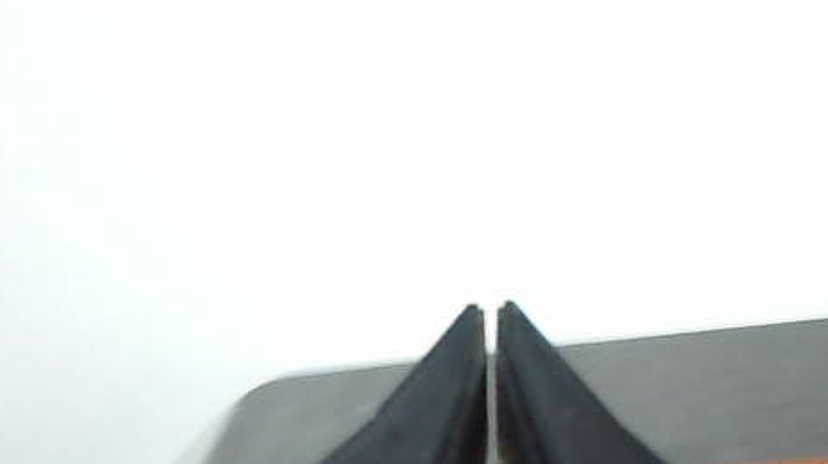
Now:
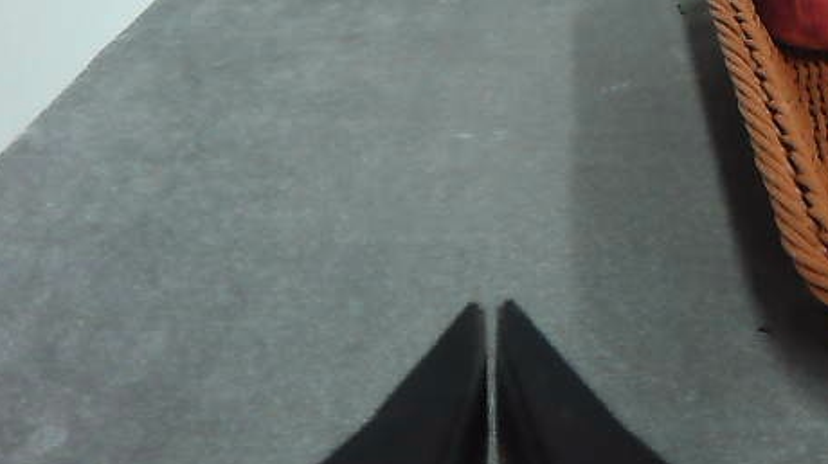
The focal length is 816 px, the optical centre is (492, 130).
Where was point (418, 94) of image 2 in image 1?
out of view
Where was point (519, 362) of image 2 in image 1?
on the gripper
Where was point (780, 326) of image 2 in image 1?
out of view
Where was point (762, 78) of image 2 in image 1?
out of view
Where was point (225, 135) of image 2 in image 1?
out of view
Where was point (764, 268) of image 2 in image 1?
out of view
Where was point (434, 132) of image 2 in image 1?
out of view
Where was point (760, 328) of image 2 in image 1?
out of view
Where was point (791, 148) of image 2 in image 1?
out of view
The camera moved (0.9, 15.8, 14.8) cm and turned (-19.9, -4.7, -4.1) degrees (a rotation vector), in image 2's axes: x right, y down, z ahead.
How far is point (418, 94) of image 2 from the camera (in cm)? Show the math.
Match in image 1: out of view, so can't triangulate
Estimated depth ≈ 41.6 cm
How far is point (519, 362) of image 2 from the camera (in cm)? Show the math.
Match in image 1: it moves with the camera, so can't triangulate
Estimated depth ≈ 10.1 cm
